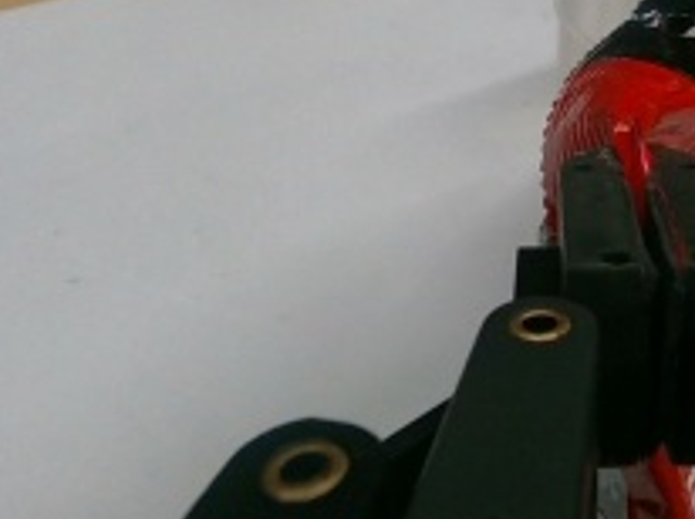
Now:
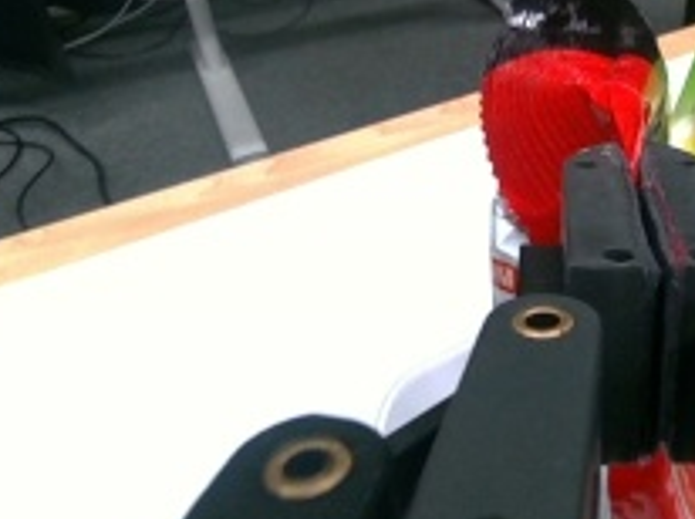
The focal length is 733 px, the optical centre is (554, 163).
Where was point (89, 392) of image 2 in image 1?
[259, 45]
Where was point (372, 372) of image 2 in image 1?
[485, 46]
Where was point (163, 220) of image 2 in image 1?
out of view
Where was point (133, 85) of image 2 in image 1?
out of view
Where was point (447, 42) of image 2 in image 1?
out of view
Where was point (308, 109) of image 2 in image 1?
out of view
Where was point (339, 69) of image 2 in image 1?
out of view
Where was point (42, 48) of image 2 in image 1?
out of view
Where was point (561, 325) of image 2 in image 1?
on the gripper
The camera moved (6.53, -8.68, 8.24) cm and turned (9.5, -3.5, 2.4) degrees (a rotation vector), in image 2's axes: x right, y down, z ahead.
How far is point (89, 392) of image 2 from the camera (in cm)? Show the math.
Match in image 1: (259, 45)
Lens distortion: small
Without the rotation = (259, 45) rotated by (-9.5, 3.5, -2.4) degrees = (311, 180)
Parallax in x = 311 − 89 = 222 px
Pixels from centre = 311 − 554 = -243 px
Depth = (focal length × move right − pixels from centre × move ahead) / parallax = (733 × 6.53 − (-243) × 8.24) / 222 = (4786.49 − (-2002.32)) / 222 = 6788.81 / 222 = 30.6 cm
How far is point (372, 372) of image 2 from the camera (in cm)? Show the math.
Match in image 1: (485, 46)
Lens distortion: small
Without the rotation = (485, 46) rotated by (-9.5, 3.5, -2.4) degrees = (528, 171)
Parallax in y = 171 − 372 = -201 px
Pixels from centre = 171 − 163 = 8 px
Depth = (focal length × move down − pixels from centre × move ahead) / parallax = (733 × (-8.68) − 8 × 8.24) / (-201) = (-6362.44 − 65.92) / (-201) = -6428.36 / (-201) = 32.0 cm
